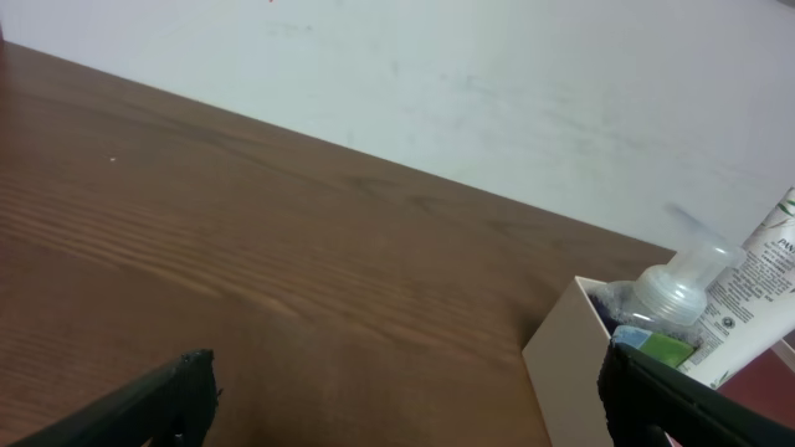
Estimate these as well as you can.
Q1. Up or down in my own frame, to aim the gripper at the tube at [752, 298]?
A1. Down.

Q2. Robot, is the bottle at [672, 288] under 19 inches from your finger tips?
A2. Yes.

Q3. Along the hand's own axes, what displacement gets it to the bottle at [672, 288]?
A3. Right 7.0 inches, down 3.2 inches and forward 5.8 inches.

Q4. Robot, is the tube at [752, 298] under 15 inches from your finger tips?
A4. Yes.

